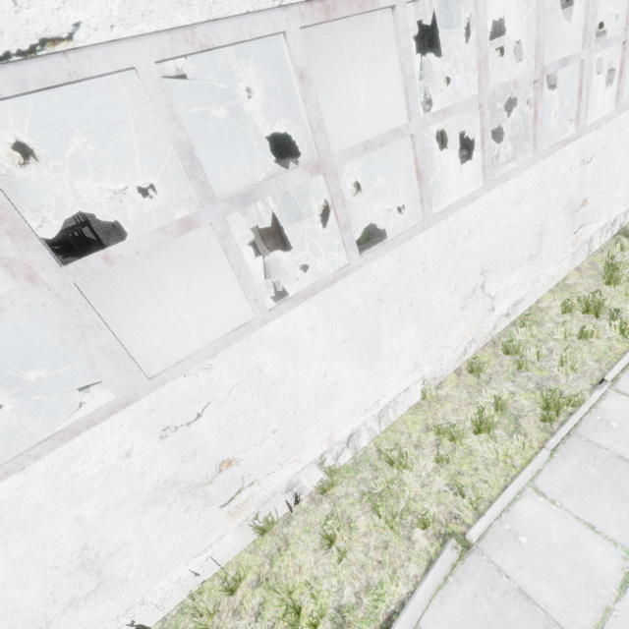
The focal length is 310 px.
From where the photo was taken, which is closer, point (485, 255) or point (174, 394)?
point (174, 394)

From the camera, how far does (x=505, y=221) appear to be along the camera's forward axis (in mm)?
5102

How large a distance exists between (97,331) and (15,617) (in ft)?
9.36

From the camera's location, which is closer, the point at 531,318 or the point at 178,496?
the point at 178,496

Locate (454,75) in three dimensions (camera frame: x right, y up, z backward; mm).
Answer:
(6822, 11658, -15320)

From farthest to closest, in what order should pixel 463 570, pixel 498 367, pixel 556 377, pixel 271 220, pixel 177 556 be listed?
pixel 271 220, pixel 498 367, pixel 556 377, pixel 177 556, pixel 463 570

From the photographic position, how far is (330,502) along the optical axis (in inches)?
170

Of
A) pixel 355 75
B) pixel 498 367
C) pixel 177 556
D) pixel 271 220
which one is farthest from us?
pixel 355 75

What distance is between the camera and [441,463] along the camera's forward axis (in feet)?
14.1

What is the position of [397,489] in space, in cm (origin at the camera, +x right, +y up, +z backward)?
(111, -234, -419)

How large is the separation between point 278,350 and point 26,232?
2.33 metres

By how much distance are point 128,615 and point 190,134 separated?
20.6m

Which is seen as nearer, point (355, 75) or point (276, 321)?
point (276, 321)

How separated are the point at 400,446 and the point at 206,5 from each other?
502 centimetres

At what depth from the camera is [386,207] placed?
14156 mm

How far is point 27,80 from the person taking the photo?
203cm

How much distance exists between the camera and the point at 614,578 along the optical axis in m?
2.92

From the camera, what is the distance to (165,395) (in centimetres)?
305

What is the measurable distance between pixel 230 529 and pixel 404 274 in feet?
13.0

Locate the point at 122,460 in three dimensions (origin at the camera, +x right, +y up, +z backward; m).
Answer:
(-1.84, -1.40, -3.01)

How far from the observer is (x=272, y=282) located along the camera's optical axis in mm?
11625

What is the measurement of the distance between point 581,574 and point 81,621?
504 cm

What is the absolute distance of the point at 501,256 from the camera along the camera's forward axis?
5.33m
